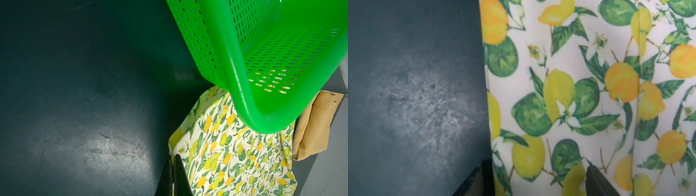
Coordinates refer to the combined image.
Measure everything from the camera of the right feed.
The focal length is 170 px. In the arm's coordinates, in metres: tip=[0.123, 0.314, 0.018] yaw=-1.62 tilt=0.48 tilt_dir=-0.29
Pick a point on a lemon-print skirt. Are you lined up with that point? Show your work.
Lemon-print skirt: pixel (624, 67)
Spot straight below the gripper: (529, 175)
Error right in the image: about 0.060 m
Error up in the image: about 0.059 m
Image right, in the arm's axes = (cos(yaw), sin(yaw)) = (cos(-1.62), sin(-1.62)) = (-0.049, -0.999)
Image up, in the arm's axes = (-sin(yaw), cos(yaw)) = (0.999, -0.049)
Move = error right * image right + error up * image up = 0.060 * (-0.049, -0.999) + 0.059 * (0.999, -0.049) = (0.056, -0.063) m
Target = tip + move = (0.123, 0.314) + (0.056, -0.063) = (0.179, 0.251) m
Length of the move = sqrt(0.056^2 + (-0.063)^2) = 0.084 m
Lined up (within 0.02 m)? 0.084 >= 0.02, so no
